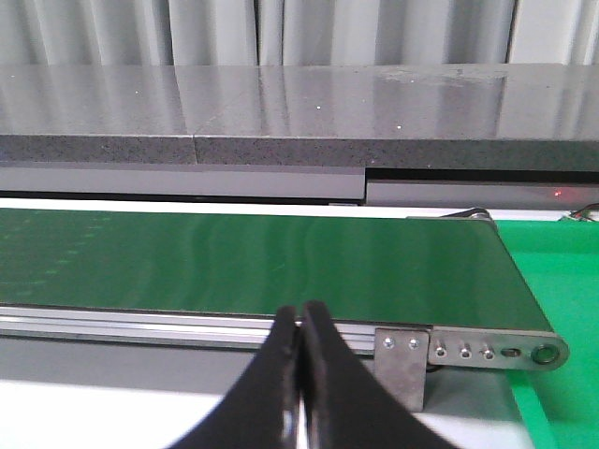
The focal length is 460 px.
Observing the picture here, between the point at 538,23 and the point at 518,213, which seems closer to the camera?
the point at 518,213

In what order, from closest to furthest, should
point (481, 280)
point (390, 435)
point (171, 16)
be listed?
point (390, 435) → point (481, 280) → point (171, 16)

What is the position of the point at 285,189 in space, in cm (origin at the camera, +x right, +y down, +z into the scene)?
(-1.4, -3.3, 61.9)

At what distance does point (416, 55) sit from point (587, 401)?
0.980 meters

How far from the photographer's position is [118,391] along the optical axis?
1.108ft

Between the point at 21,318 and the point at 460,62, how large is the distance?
3.610ft

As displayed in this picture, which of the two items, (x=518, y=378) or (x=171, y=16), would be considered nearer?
(x=518, y=378)

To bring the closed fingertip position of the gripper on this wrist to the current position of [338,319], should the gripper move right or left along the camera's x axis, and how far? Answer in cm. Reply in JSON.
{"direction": "right", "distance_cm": 2.4}

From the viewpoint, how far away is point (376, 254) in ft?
1.199

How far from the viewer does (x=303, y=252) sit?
1.218ft

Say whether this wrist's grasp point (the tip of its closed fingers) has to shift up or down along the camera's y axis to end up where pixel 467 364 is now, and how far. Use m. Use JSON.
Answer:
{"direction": "down", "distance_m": 0.061}

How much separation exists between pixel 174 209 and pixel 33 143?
0.670ft

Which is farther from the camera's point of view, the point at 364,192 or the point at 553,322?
the point at 364,192

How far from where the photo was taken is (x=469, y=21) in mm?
1089

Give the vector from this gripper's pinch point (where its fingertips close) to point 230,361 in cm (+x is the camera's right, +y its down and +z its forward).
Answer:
(-5.5, 8.4, 24.6)

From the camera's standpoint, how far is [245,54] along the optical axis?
3.796ft

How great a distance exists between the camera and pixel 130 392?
0.337 metres

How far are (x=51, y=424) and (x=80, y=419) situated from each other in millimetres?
19

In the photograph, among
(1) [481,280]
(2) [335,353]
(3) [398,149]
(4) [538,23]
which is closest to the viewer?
(2) [335,353]

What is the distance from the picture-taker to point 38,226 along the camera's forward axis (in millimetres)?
422

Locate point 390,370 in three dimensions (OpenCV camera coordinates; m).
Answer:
(0.061, 0.102, 0.301)

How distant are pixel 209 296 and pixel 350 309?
0.098m

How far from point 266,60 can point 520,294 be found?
983mm

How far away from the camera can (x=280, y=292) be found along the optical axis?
1.063ft

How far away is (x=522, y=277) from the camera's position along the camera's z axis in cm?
33.4

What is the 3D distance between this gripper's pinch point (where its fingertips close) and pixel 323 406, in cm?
4.4

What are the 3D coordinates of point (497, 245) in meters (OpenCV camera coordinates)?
(0.162, 0.026, 0.375)
